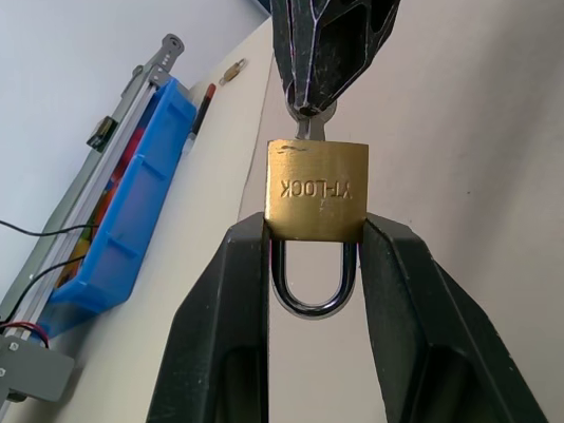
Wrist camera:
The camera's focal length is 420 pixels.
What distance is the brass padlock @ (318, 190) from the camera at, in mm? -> 101 mm
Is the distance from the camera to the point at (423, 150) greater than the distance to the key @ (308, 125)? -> yep
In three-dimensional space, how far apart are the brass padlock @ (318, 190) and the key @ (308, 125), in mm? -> 16 mm
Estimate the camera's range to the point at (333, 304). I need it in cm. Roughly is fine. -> 11 cm
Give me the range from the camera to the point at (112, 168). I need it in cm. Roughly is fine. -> 55 cm
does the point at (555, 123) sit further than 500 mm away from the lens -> nope
